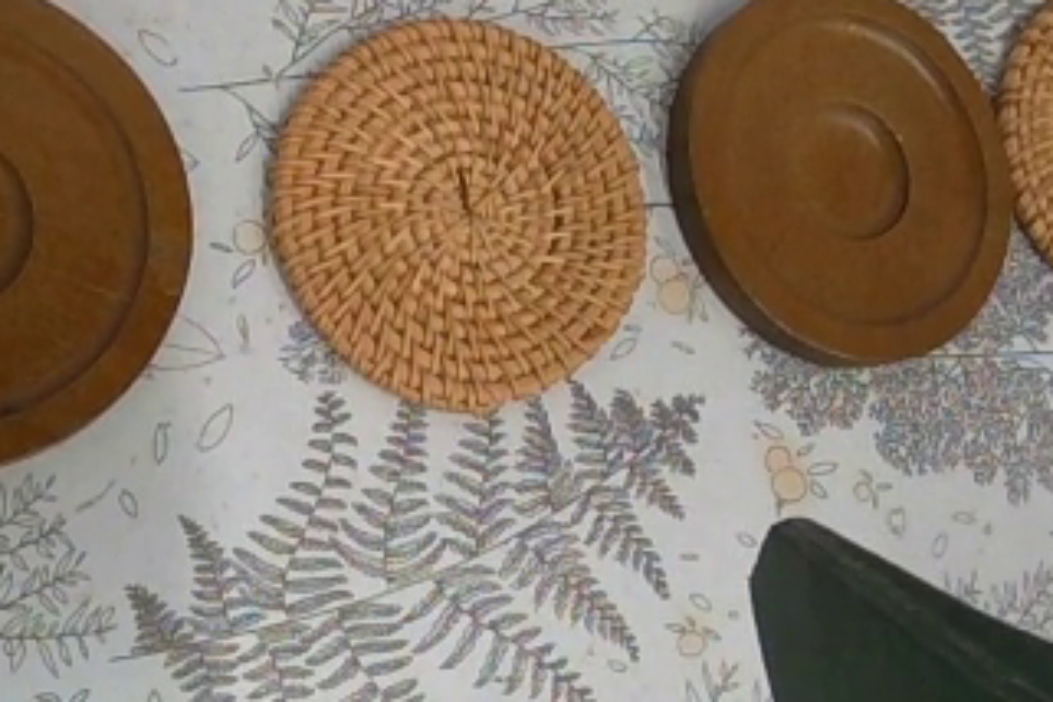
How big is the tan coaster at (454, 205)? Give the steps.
Actual span ~ 9.4 cm
Opposite edges: (333, 69), (585, 358)
Span in pixels = sqrt((585 - 333)**2 + (358 - 69)**2) = 383 px
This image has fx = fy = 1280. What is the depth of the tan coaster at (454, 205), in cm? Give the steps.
Depth = focal length * actual span / span in pixels = 1280 * 9.4 / 383 = 31.4 cm
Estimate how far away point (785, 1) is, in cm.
35.1
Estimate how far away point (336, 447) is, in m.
0.301
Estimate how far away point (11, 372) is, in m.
0.270
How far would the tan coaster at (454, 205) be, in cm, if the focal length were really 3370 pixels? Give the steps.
Depth = focal length * actual span / span in pixels = 3370 * 9.4 / 383 = 82.7 cm
